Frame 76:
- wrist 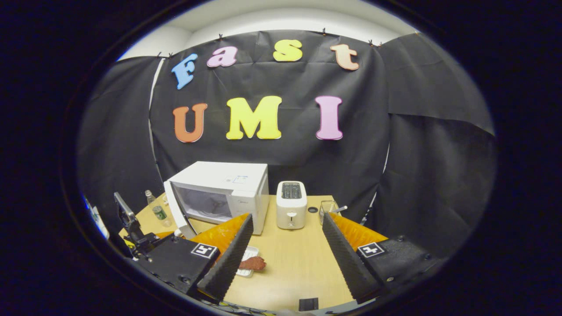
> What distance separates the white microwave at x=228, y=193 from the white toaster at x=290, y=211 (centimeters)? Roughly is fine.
about 25 cm
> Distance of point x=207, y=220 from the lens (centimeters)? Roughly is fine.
about 55 cm
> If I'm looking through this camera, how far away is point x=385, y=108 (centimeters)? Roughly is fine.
about 72 cm
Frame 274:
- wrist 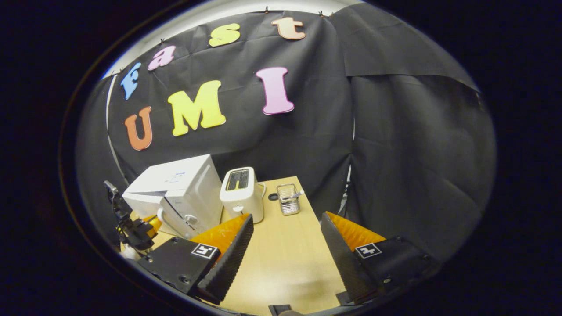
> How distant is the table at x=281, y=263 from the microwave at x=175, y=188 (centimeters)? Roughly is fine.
about 41 cm
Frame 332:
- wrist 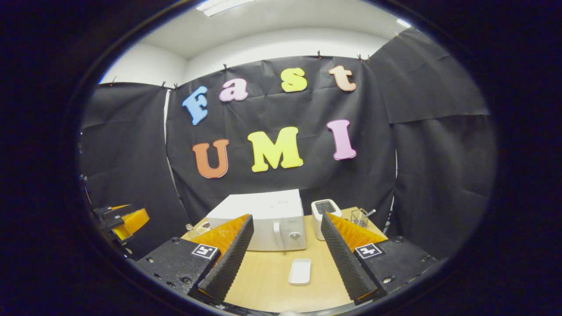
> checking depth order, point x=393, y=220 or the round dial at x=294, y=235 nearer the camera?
the round dial at x=294, y=235
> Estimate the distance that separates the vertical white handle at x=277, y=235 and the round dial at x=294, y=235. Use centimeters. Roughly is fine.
about 7 cm
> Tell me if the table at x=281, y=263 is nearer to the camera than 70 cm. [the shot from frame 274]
yes
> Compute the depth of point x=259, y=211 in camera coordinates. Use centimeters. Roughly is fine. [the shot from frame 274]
about 49 cm
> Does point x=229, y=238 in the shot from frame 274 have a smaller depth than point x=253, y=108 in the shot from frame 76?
yes
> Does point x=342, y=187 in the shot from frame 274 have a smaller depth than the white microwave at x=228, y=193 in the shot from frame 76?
no
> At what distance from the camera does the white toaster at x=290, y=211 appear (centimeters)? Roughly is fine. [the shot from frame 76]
about 52 cm
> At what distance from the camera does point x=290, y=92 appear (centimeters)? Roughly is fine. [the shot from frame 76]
about 78 cm
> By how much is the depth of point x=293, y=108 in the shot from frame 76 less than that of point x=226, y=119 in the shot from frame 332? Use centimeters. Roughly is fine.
13 cm
